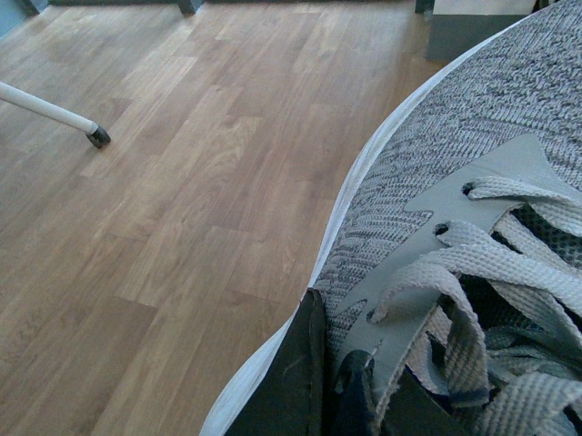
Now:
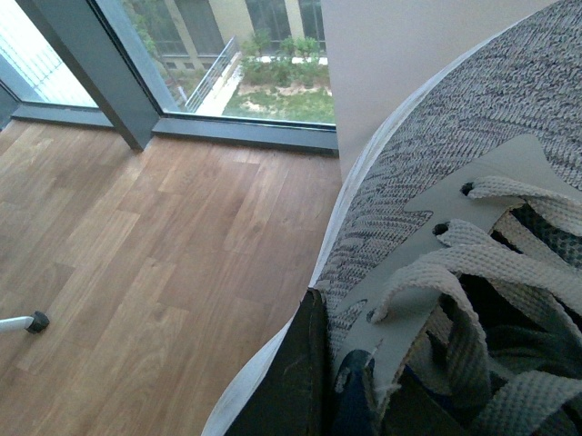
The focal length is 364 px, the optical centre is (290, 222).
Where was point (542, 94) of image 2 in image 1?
moved
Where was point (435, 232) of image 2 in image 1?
on the gripper
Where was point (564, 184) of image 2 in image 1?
moved
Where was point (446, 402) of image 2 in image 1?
on the gripper
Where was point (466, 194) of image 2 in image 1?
on the gripper
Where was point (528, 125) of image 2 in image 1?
moved
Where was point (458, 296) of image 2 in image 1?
on the gripper
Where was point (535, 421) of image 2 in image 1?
on the gripper
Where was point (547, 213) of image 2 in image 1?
on the gripper
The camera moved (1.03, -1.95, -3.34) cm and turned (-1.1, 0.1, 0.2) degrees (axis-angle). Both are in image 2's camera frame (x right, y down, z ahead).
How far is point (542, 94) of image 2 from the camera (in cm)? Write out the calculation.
Match in image 1: it moved, so can't triangulate
Estimated depth ≈ 10.0 cm
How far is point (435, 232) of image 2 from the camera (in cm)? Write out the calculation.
Match in image 1: it moves with the camera, so can't triangulate
Estimated depth ≈ 8.3 cm
